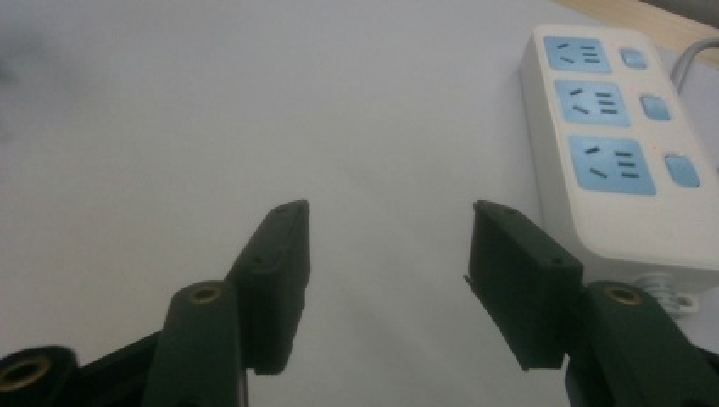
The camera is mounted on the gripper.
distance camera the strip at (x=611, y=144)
approximately 17.9 cm
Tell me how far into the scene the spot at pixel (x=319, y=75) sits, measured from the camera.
approximately 25.6 cm
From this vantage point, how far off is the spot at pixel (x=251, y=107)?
approximately 24.0 cm
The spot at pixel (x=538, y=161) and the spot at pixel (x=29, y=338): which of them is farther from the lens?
the spot at pixel (x=538, y=161)
